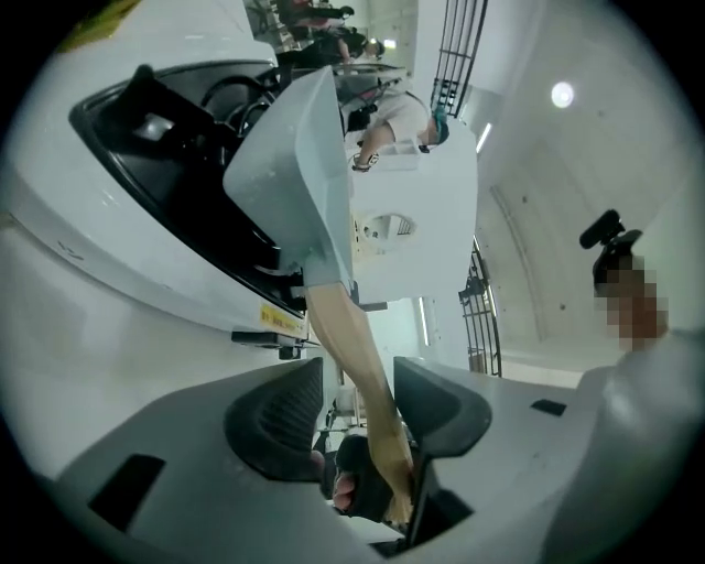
- Give me the depth of the spot at pixel x=390, y=325.
- 4.23 meters
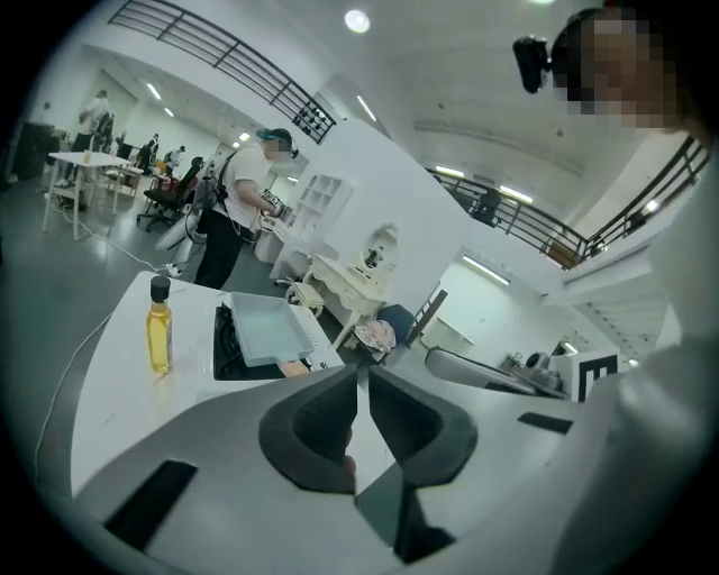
- Give me the depth of the spot at pixel x=370, y=219.
- 2.31 meters
